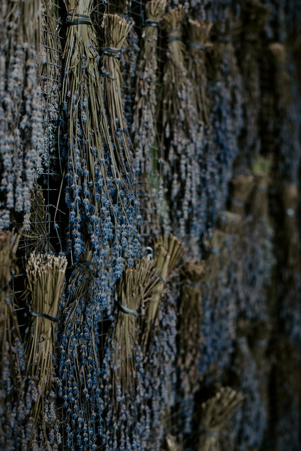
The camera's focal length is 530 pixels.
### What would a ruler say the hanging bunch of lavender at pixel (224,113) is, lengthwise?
43.0 cm

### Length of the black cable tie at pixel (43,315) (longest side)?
4.6 cm

